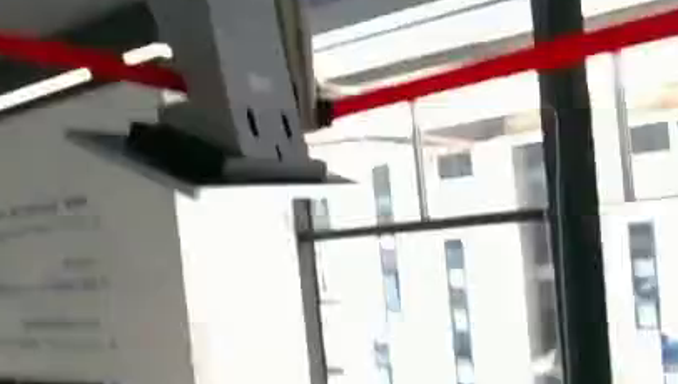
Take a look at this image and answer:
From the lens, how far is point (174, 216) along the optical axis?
2.956 meters

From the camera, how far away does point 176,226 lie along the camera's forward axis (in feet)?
9.651

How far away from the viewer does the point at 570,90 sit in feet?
10.295

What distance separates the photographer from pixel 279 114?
4.187ft

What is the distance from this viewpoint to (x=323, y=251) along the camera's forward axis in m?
3.709

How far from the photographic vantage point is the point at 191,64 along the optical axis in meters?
1.205

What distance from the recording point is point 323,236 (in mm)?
3713

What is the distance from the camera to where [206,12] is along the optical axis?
1183mm
